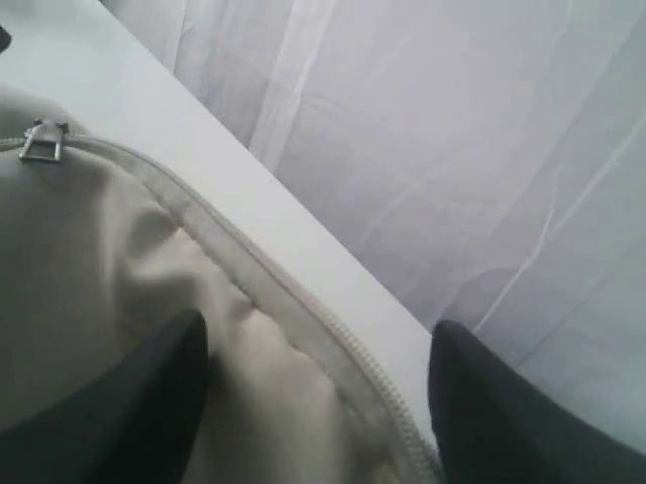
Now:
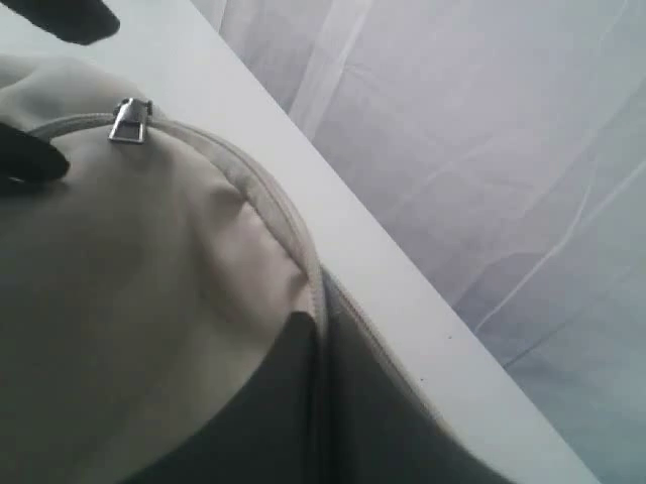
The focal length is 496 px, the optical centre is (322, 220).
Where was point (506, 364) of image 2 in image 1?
hidden
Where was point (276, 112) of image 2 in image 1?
[234, 147]
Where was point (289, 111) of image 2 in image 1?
[248, 147]
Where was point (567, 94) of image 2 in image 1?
[522, 106]
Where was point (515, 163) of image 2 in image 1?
[478, 179]
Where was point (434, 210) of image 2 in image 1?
[403, 233]
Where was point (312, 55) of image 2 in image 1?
[268, 90]
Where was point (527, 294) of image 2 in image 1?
[505, 311]
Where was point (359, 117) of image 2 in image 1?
[320, 147]
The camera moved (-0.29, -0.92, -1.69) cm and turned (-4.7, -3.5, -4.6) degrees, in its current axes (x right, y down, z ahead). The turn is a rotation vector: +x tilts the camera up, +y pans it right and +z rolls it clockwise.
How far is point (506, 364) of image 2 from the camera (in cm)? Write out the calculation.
Same point in image 1: hidden, so can't triangulate
Depth ~ 50.6 cm
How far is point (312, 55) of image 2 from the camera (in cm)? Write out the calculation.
Same point in image 1: (268, 90)
Lens distortion: small
Without the rotation = (268, 90) rotated by (4.7, 3.5, 4.6) degrees = (310, 43)
Parallax in y = 43 - 55 = -12 px
Pixels from centre = 43 - 220 = -177 px
Depth = (focal length * move down - pixels from centre * move ahead) / parallax = (496 * (-0.92) - (-177) * (-1.69)) / (-12) = (-456.32 - 299.13) / (-12) = -755.45 / (-12) = 63.0 cm
